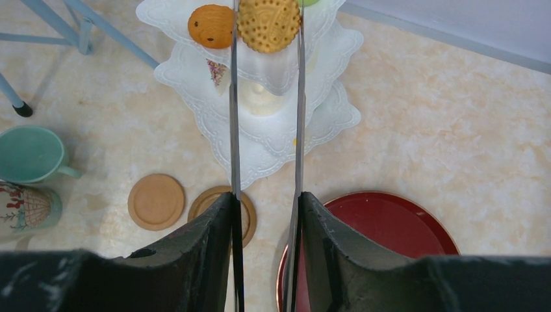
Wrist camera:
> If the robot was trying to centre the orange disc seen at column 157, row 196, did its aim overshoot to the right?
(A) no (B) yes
(B)
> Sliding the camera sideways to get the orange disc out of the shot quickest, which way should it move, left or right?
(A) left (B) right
(B)
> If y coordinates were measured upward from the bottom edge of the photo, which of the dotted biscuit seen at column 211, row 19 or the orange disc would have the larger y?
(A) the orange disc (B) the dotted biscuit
(B)
